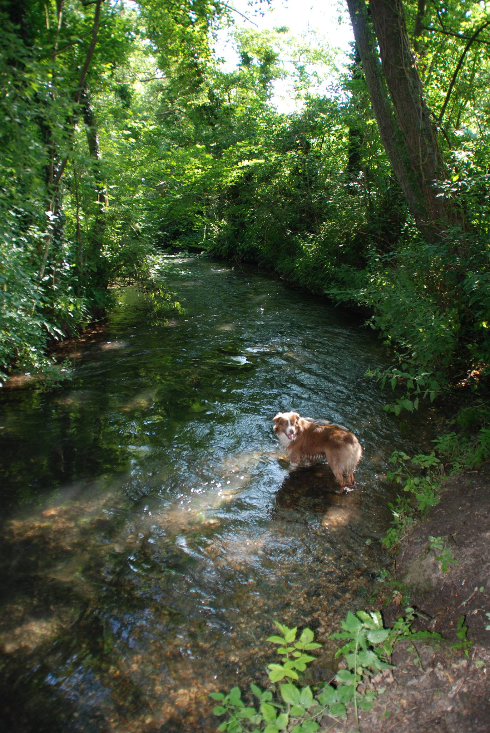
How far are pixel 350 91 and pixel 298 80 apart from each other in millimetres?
6047

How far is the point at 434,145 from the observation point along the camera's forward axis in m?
7.80

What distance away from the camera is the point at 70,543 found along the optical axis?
185 inches

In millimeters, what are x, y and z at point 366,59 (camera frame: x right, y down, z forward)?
(2621, -6590, 9586)

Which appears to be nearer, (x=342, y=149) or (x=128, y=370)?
(x=128, y=370)

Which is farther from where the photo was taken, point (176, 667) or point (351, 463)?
point (351, 463)

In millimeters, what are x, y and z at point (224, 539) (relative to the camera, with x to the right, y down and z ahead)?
(-222, 1852, 4777)

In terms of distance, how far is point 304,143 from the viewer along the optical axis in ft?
55.9

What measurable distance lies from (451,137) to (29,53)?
26.7 feet

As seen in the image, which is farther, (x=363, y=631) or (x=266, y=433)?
(x=266, y=433)

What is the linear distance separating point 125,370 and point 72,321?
6.57ft

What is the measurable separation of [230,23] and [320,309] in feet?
33.9

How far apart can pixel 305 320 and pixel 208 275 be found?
8.69 meters

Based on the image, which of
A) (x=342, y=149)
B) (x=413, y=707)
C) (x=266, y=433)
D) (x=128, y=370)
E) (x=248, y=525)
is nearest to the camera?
(x=413, y=707)

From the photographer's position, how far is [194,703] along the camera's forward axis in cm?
314

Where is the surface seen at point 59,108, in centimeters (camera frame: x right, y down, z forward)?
(-248, -346, 598)

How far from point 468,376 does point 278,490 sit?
3.79m

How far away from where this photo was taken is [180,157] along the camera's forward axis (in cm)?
1395

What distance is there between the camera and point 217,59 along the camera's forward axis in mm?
23578

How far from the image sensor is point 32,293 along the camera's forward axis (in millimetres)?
7156

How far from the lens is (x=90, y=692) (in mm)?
3236

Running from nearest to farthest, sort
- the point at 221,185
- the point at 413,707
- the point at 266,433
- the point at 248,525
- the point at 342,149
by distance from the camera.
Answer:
the point at 413,707, the point at 248,525, the point at 266,433, the point at 342,149, the point at 221,185

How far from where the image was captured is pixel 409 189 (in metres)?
8.32
